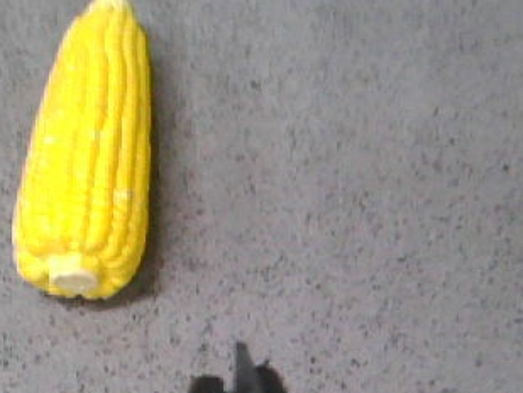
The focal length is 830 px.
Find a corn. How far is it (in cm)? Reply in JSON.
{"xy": [83, 193], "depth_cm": 31.4}
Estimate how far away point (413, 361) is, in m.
0.311
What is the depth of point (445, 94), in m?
0.407
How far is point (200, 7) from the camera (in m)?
0.463
